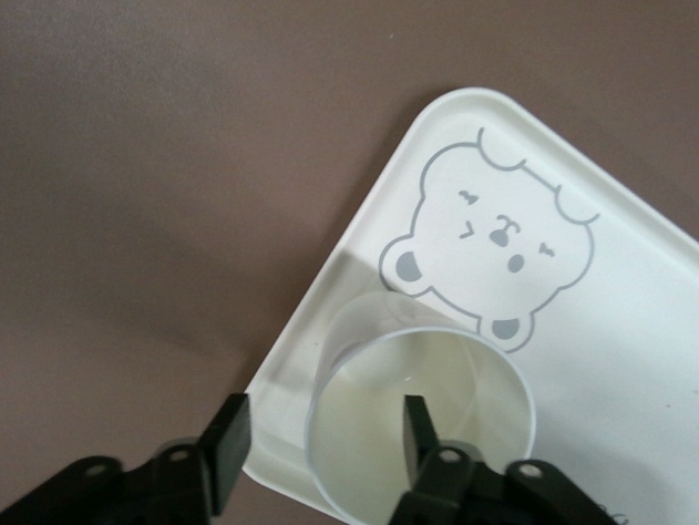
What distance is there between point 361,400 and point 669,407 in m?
0.18

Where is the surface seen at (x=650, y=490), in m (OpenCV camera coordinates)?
(0.180, 0.136, 0.251)

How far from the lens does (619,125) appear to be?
0.696ft

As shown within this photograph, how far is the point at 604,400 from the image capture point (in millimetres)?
236

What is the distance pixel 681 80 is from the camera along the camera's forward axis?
0.21 m

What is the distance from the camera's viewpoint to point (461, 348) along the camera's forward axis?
0.19 m

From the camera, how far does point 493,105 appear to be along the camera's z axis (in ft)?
0.64

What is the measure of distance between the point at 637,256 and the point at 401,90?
15.0cm

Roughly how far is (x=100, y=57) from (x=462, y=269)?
0.624 ft

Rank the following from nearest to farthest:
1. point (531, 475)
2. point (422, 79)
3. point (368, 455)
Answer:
point (531, 475) < point (368, 455) < point (422, 79)

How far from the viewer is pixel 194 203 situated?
199 millimetres

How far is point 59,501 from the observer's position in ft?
0.32

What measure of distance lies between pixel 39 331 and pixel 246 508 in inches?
5.46

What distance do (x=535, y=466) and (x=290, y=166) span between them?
6.06 inches

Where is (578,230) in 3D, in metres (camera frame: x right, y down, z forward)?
(0.117, -0.016, 0.216)

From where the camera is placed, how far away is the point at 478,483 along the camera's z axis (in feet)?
0.36

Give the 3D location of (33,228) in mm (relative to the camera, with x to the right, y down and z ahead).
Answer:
(-143, -15, 195)

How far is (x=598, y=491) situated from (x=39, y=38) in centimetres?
36.6

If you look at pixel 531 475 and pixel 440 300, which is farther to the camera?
pixel 440 300

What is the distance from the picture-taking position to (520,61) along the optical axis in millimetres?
202

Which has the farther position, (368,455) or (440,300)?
(440,300)

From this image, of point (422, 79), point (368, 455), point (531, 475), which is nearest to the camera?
point (531, 475)

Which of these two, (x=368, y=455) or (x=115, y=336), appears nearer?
(x=368, y=455)
